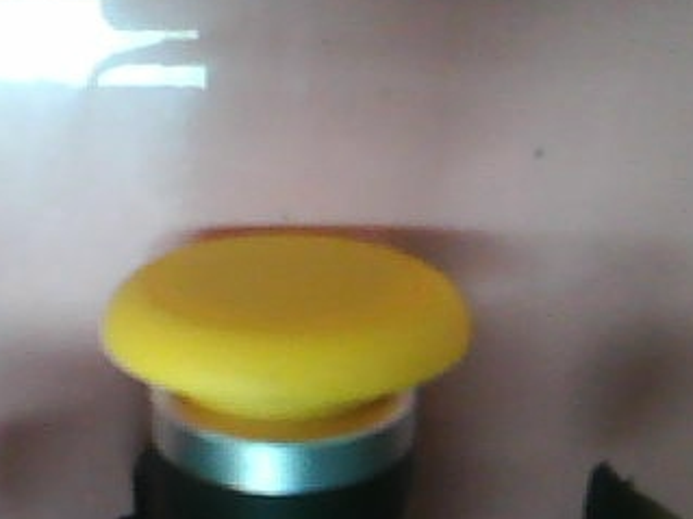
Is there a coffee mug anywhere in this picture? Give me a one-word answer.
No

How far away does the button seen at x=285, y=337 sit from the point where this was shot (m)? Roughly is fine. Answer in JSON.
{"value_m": 0.10}

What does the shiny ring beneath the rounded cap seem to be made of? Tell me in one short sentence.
It seems to be made of metal.

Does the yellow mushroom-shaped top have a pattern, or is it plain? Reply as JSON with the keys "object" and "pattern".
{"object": "yellow mushroom-shaped top", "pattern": "plain"}

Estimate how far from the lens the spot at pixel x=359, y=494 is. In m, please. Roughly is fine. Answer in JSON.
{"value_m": 0.11}

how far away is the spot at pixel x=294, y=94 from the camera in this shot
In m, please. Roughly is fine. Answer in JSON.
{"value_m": 0.13}

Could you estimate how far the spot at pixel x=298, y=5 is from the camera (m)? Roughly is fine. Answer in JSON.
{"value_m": 0.13}

